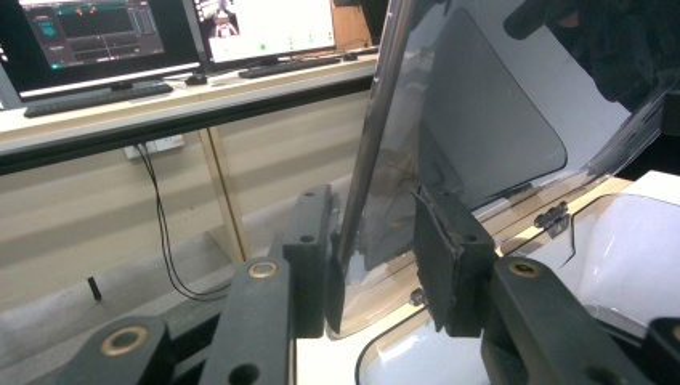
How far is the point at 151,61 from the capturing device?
1326 mm

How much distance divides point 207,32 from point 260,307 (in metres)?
1.56

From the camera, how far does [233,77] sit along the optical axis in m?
1.37

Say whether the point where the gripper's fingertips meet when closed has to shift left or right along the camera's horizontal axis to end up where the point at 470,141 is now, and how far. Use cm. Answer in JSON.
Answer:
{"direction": "right", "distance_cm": 4.2}

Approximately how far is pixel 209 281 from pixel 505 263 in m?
1.50

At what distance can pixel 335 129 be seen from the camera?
4.921 ft

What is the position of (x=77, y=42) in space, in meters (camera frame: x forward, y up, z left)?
(1.200, 0.522, 0.910)

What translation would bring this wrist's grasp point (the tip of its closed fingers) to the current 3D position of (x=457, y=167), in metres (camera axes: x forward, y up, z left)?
(0.029, 0.017, -0.038)

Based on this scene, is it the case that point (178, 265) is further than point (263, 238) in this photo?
No

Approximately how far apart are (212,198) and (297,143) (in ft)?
1.30

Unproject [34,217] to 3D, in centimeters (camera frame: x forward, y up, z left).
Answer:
(98.8, -7.2, 87.3)

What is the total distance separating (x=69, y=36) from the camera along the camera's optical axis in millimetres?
1183

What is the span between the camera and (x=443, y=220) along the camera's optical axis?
0.09 m

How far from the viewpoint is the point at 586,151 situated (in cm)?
19.4

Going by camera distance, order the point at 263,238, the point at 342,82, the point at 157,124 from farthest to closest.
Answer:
1. the point at 263,238
2. the point at 342,82
3. the point at 157,124

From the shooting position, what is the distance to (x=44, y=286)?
105.7cm

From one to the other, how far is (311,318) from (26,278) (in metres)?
1.34

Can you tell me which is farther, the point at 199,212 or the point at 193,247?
the point at 193,247

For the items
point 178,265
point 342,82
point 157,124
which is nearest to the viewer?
point 157,124

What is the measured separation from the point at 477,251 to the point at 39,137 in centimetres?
96.2

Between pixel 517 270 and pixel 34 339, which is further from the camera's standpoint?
pixel 34 339

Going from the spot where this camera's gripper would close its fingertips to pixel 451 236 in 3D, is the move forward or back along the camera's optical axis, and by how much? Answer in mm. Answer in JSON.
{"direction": "back", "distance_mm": 34}

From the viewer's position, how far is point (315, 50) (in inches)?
63.56

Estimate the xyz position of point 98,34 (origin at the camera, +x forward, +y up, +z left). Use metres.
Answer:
(1.221, 0.560, 0.852)

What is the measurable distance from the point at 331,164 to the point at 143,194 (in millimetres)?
749

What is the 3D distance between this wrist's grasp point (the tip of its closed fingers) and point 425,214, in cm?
2.2

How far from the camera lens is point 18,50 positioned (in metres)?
1.13
